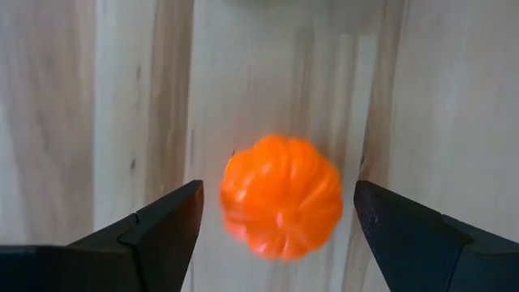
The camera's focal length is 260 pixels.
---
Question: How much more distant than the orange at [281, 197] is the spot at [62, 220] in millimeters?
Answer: 33mm more distance.

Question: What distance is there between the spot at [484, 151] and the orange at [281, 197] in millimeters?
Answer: They're about 117mm apart.

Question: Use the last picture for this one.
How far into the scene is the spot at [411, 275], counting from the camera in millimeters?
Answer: Roughly 74mm.

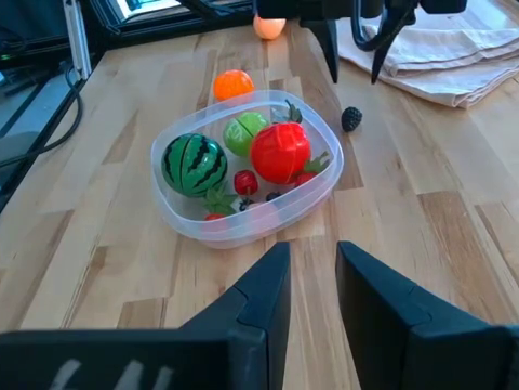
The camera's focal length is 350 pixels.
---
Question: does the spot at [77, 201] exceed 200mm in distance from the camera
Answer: yes

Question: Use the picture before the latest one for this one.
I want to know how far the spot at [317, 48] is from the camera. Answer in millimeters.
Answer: 126mm.

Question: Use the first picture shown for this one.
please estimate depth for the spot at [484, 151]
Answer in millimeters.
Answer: 137mm from the camera.

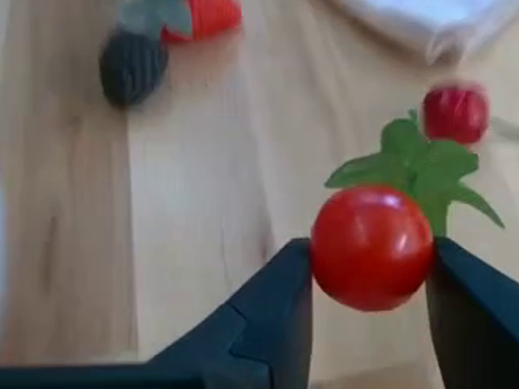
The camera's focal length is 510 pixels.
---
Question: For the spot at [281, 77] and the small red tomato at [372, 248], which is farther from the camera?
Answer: The spot at [281, 77] is the more distant one.

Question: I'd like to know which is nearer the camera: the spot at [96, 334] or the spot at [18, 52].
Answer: the spot at [96, 334]

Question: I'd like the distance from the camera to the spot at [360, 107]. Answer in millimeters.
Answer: About 191mm.

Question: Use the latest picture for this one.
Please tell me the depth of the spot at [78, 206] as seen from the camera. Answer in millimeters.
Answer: 172mm, roughly.

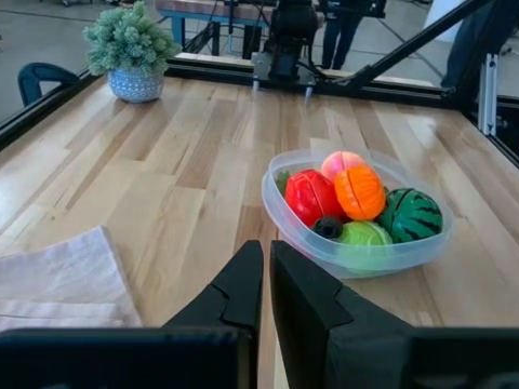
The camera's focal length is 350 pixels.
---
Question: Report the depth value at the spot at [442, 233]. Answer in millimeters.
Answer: Depth: 318mm.

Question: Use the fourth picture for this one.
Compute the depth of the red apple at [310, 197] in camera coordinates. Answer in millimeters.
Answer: Depth: 342mm.

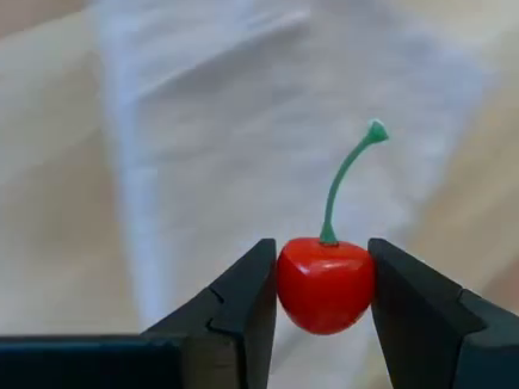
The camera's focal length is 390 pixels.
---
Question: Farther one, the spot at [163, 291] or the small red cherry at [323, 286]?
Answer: The spot at [163, 291], I'd say.

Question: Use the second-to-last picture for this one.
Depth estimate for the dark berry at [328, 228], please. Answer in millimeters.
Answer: Maybe 320mm.

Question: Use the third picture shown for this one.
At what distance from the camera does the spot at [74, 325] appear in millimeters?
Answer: Its depth is about 154mm.

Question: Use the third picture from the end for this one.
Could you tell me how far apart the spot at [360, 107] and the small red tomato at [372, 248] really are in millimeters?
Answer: About 110mm.

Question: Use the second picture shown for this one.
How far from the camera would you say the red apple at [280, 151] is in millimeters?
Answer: Its depth is about 303mm.

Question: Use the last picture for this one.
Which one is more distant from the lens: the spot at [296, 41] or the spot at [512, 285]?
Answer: It would be the spot at [512, 285].

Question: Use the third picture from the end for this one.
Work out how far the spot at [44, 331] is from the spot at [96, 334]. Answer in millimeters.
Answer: Best guess: 14mm.

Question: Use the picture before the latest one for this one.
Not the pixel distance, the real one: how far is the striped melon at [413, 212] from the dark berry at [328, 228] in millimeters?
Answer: Straight line: 78mm.

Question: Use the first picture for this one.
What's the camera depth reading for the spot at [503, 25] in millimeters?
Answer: It's roughly 128mm from the lens.

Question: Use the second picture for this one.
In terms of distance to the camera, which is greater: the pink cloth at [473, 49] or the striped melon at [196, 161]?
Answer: The pink cloth is the farther one.

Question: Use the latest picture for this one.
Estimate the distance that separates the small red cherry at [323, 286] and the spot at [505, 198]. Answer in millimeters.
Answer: Somewhere around 209mm.

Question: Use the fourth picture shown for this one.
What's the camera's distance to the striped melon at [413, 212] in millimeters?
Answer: Roughly 321mm.

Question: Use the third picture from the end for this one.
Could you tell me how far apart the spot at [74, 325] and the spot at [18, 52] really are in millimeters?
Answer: Around 108mm.

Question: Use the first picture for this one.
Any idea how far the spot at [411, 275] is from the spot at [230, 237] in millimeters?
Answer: Just about 87mm.

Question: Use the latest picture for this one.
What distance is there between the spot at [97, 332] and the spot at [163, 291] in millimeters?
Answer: Roughly 33mm in a straight line.

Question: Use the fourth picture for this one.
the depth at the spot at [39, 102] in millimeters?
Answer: Its depth is about 538mm.

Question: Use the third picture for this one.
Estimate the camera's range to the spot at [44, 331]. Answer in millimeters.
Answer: Close to 153mm.

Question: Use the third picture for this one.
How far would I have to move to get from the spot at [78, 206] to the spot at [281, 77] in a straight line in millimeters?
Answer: About 86mm.

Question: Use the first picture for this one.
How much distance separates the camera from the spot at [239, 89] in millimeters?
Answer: I'd estimate 127mm.

